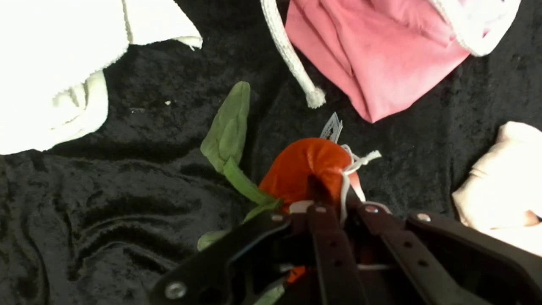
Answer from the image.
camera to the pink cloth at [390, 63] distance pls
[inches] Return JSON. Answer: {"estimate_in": 11.0}
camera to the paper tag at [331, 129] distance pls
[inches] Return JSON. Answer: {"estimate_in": 12.5}
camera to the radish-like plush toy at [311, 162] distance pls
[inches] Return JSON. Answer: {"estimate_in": 6.3}
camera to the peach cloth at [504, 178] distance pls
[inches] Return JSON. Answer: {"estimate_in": 12.1}
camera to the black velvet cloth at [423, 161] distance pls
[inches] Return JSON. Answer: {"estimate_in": 13.2}
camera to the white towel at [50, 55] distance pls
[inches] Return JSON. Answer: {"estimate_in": 9.6}
